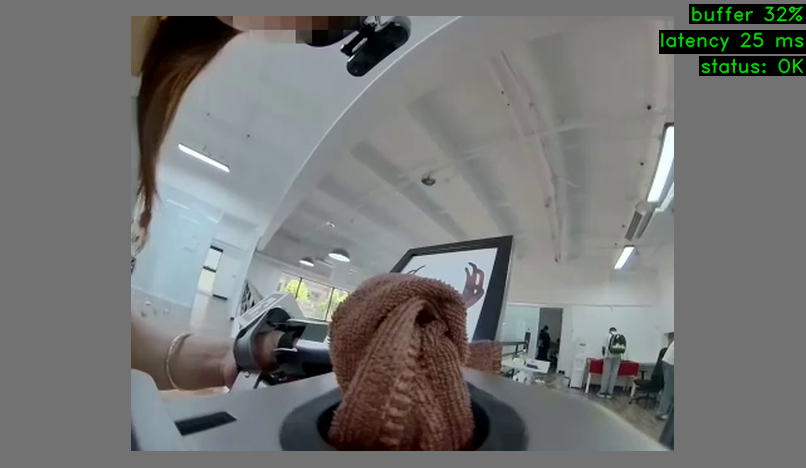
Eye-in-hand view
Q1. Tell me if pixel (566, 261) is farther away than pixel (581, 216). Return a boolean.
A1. true

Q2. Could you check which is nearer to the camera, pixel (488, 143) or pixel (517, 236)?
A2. pixel (488, 143)

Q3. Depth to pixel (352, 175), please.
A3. about 433cm

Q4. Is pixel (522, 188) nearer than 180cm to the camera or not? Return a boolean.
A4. false

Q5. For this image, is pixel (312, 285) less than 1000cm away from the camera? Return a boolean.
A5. true

